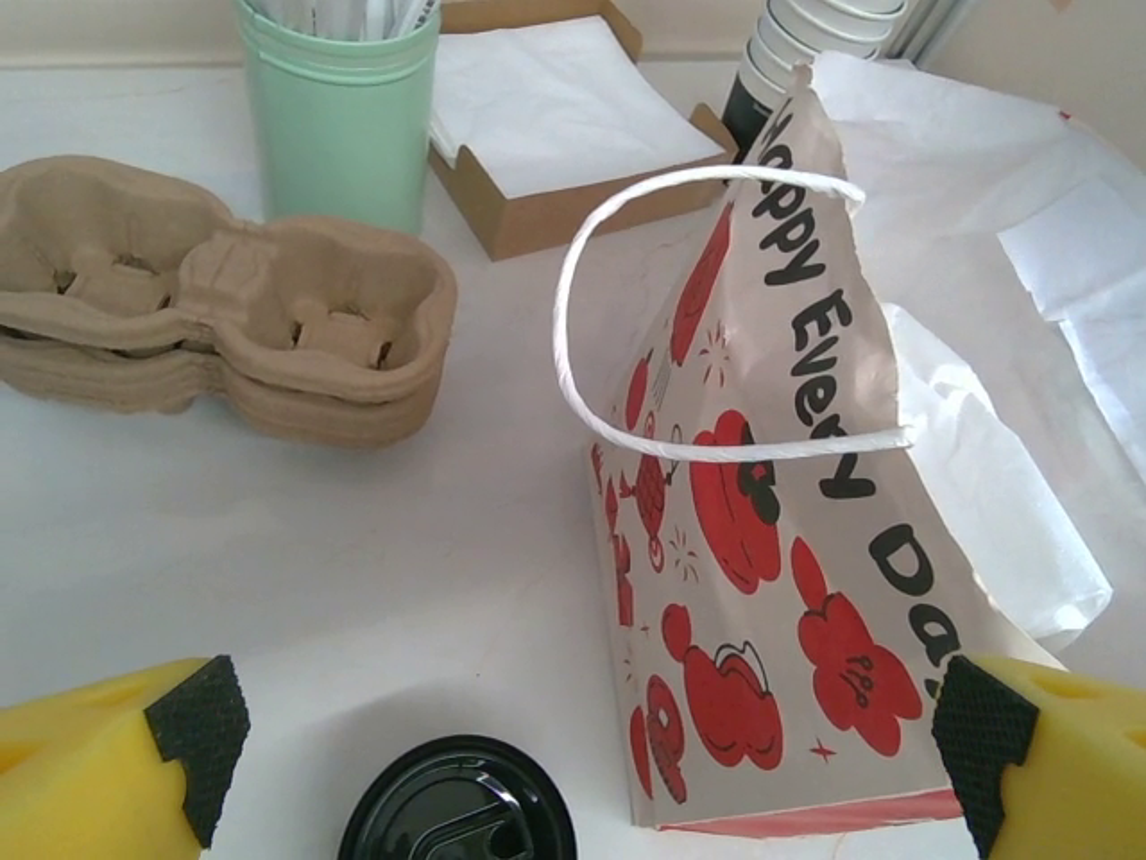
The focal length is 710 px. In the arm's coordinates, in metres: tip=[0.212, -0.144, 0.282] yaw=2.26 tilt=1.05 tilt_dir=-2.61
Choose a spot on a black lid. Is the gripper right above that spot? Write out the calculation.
Black lid: at (459, 798)
Where the gripper would land: (442, 821)
Gap right in the picture ~ 0.006 m
Gap up in the picture ~ 0.008 m
Picture right, in the arm's axes = (cos(yaw), sin(yaw)) = (cos(2.26), sin(2.26)) = (-0.636, 0.772)
Picture up, in the arm's axes = (-sin(yaw), cos(yaw)) = (-0.772, -0.636)
Move = gap right * picture right + gap up * picture up = 0.006 * (-0.636, 0.772) + 0.008 * (-0.772, -0.636) = (-0.010, 0.000) m
New position = tip + move = (0.212, -0.144) + (-0.010, 0.000) = (0.202, -0.144) m
Distance to move = sqrt((-0.010)**2 + 0.000**2) = 0.010 m
Lined up (within 0.02 m)? 0.010 < 0.02, so yes
